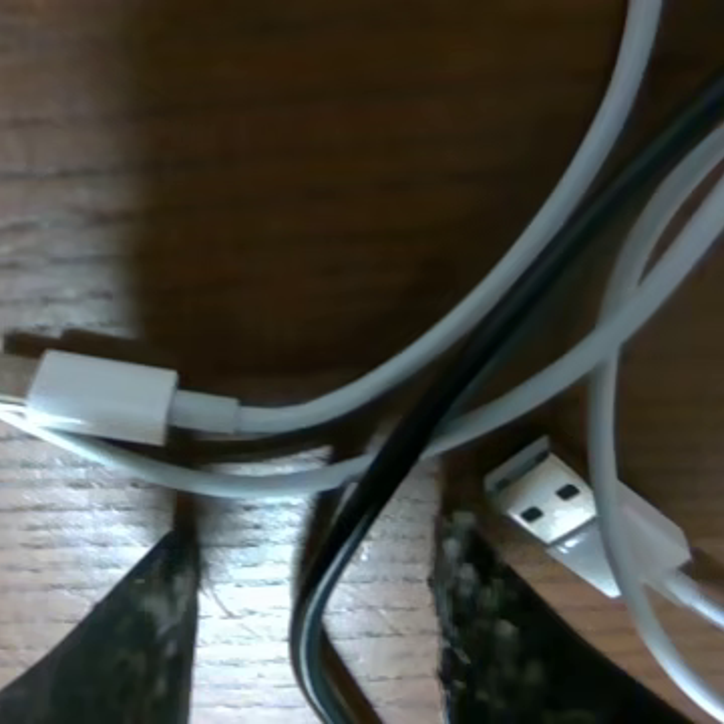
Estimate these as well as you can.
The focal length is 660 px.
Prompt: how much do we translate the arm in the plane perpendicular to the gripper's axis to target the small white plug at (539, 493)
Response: Just 3 centimeters right and 2 centimeters up.

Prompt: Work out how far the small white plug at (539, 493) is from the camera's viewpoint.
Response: Depth: 9 centimeters.

